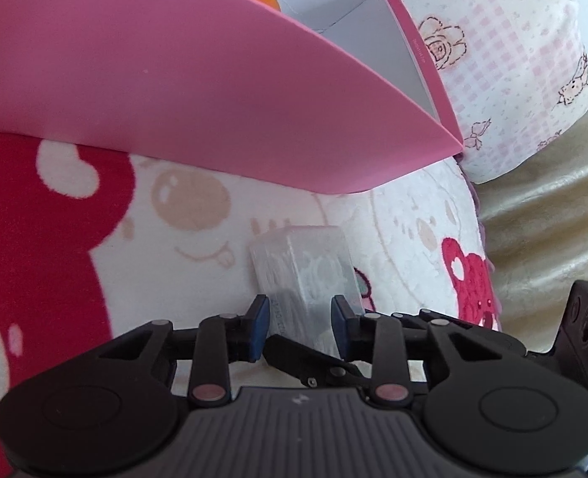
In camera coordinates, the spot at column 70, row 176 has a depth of 0.12 m.
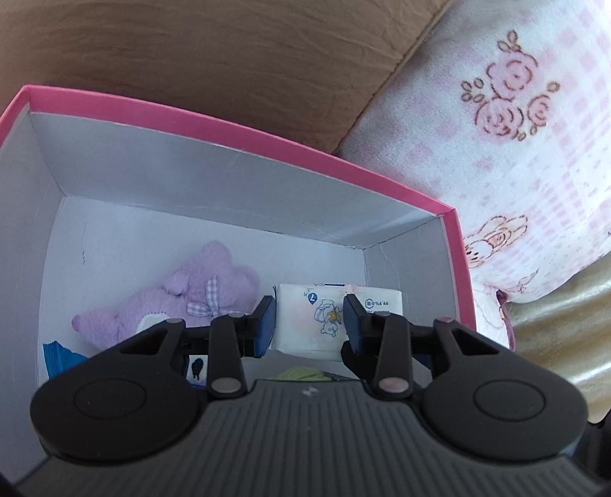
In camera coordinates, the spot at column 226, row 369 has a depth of 0.07 m.
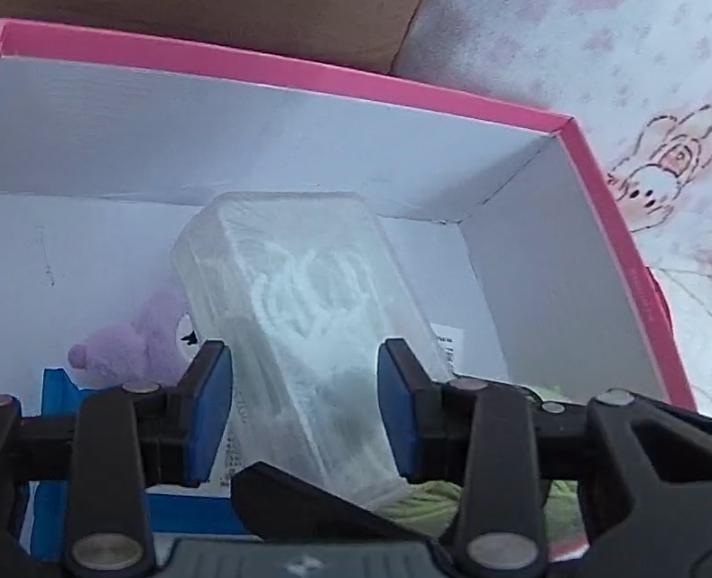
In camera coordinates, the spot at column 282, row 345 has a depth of 0.15 m.
